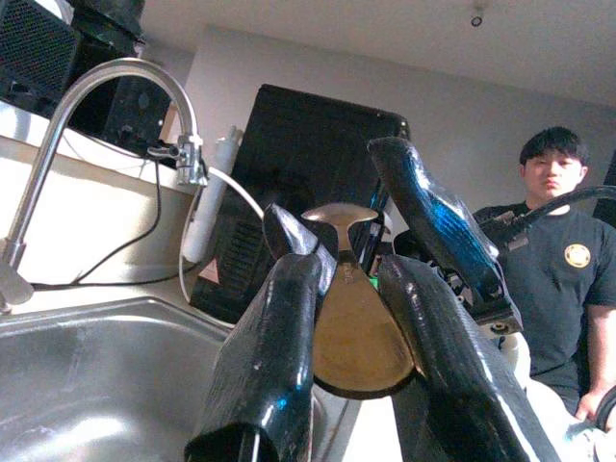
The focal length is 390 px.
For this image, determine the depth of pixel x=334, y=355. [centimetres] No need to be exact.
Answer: 8 centimetres
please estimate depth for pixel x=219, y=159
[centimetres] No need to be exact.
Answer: 73 centimetres
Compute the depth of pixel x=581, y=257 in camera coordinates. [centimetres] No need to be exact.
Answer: 106 centimetres
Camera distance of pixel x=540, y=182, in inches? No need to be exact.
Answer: 45 inches
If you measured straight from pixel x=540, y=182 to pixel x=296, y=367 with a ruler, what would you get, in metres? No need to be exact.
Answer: 1.29 metres
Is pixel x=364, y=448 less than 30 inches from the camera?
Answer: yes
